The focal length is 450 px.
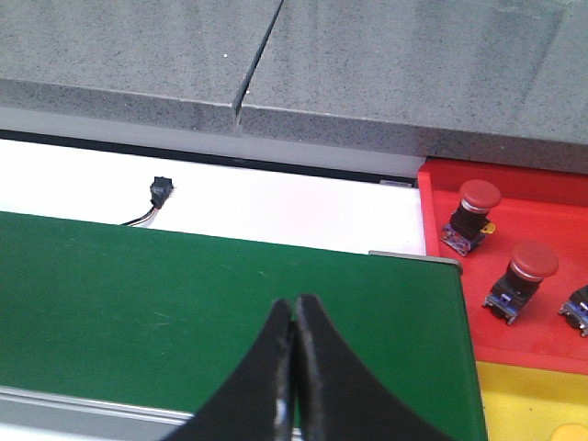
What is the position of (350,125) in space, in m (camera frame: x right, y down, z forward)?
(0.064, -0.092, 0.491)

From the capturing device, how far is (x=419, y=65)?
573mm

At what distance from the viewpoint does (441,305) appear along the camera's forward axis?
0.353 meters

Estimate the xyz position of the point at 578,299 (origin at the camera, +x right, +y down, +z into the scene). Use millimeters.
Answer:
(253, 79, 402)

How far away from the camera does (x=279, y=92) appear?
51.5 cm

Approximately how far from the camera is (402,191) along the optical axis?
54.5 cm

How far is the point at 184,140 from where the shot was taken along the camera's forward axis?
55.6 centimetres

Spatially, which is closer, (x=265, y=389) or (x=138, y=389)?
(x=265, y=389)

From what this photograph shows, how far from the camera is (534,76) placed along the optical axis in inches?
22.17

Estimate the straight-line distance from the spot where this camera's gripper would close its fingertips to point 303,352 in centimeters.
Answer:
2.6

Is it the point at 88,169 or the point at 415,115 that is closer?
the point at 415,115

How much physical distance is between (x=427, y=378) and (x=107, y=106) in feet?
1.420

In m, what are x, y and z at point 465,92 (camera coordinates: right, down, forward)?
(0.203, -0.137, 0.530)

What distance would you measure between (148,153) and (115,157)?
0.130 feet

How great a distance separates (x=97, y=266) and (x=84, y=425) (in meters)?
0.115

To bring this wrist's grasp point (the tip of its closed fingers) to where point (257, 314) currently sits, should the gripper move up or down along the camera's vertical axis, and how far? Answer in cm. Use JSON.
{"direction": "down", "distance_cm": 4.7}

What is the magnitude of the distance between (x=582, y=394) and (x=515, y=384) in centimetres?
5.3

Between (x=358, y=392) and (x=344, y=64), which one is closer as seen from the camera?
(x=358, y=392)

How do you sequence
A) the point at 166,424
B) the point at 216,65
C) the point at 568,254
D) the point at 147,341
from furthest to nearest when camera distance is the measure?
the point at 216,65 > the point at 568,254 > the point at 147,341 > the point at 166,424

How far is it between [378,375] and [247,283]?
0.119 meters

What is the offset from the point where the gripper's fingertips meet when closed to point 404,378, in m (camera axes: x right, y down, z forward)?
(0.075, 0.083, 0.195)

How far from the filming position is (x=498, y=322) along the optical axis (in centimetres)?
41.9

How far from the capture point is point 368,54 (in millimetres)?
590

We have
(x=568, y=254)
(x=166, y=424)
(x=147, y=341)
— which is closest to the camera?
(x=166, y=424)

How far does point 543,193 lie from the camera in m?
0.524

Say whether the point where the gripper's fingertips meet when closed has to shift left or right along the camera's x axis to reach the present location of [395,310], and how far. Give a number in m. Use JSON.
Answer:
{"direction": "right", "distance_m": 0.077}

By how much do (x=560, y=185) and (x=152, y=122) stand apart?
469 millimetres
